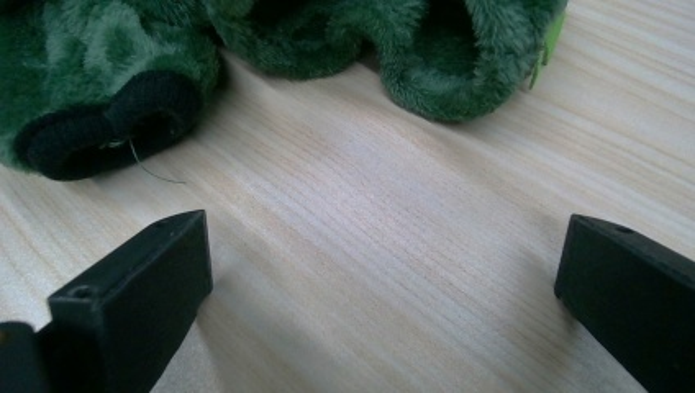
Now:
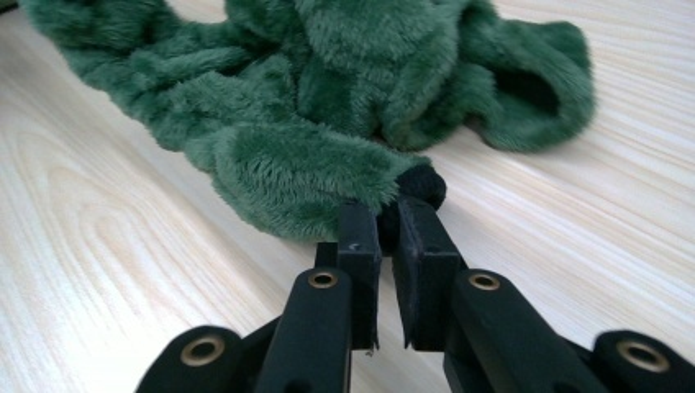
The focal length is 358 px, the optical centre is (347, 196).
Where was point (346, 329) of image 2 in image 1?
on the gripper
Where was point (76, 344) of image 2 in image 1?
out of view
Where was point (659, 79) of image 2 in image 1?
out of view
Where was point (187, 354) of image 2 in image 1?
on the gripper
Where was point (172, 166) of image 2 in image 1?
hidden
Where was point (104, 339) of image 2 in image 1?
out of view
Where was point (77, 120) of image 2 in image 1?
out of view
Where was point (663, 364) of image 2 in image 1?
on the gripper
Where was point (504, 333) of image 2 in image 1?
on the gripper
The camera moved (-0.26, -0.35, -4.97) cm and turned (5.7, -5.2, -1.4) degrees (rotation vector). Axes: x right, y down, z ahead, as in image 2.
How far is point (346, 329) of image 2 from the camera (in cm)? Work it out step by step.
Same point in image 1: it moves with the camera, so can't triangulate
Depth by eye ≈ 5.6 cm
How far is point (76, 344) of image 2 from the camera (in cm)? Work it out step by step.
Same point in image 1: out of view, so can't triangulate
Depth by eye ≈ 13.9 cm
